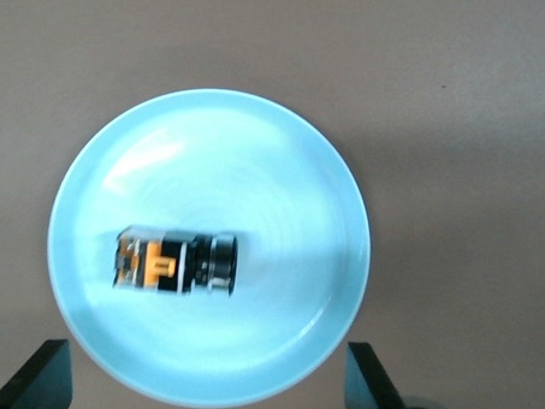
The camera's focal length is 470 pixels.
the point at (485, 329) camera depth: 12.0 inches
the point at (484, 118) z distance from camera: 11.4 inches
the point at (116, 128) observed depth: 10.2 inches
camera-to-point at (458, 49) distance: 11.2 inches
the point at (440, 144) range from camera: 11.4 inches
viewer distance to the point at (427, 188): 11.5 inches
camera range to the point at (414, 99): 11.3 inches
